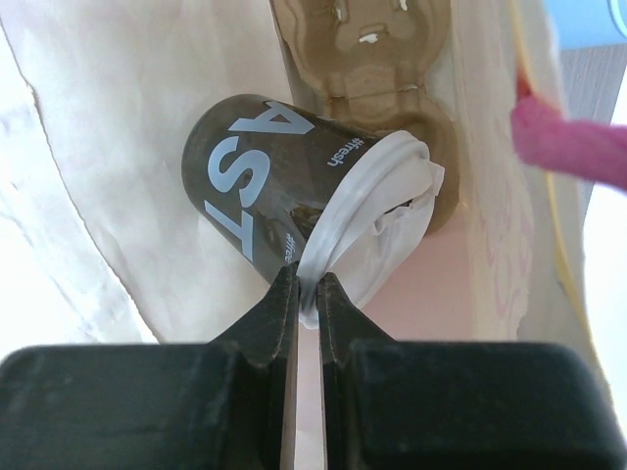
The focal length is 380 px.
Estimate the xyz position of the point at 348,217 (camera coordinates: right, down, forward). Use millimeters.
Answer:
(11, -6, 132)

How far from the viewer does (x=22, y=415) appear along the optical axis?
0.030 metres

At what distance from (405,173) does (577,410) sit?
12.0 cm

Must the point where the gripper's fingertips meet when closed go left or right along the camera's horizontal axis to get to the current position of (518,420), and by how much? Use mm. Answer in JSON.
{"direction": "right", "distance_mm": 19}

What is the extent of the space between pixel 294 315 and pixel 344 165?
0.058 m

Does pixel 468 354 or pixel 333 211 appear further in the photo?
pixel 333 211

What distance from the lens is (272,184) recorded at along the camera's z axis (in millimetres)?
151

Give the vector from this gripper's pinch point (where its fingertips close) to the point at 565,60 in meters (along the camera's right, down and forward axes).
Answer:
(0.286, -0.215, 0.279)

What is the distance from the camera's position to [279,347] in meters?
0.077

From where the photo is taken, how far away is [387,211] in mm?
149

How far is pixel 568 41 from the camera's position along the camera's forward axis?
0.287 metres

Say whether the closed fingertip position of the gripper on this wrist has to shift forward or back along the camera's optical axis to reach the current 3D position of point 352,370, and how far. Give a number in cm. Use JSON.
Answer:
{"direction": "back", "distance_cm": 10.8}

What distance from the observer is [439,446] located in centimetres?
2.9

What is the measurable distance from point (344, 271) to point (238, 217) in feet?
0.166

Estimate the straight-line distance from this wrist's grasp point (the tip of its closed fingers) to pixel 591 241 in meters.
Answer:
0.603

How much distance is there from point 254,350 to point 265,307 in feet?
0.092

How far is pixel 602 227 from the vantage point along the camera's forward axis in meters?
0.562

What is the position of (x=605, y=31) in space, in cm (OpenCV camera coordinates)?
(19.6, -13.7, 25.6)

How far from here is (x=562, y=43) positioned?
0.961ft

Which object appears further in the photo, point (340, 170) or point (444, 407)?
point (340, 170)

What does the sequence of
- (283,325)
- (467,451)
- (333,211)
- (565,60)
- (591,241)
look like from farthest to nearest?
(591,241)
(565,60)
(333,211)
(283,325)
(467,451)

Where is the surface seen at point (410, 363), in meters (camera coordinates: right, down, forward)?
(0.008, 0.011, 0.033)

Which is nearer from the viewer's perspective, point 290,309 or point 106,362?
point 106,362

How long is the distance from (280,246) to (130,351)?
0.113 meters

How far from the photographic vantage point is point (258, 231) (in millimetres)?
155

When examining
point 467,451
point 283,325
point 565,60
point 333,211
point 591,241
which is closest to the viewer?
point 467,451

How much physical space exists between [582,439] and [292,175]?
12.6cm
